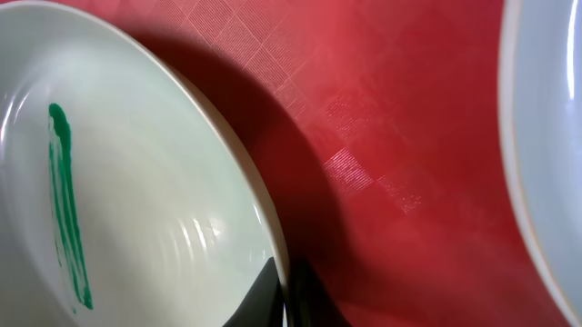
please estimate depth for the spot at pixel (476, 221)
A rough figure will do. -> 8 cm.
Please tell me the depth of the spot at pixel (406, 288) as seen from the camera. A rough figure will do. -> 9 cm.
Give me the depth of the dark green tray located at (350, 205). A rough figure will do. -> Dark green tray not visible.
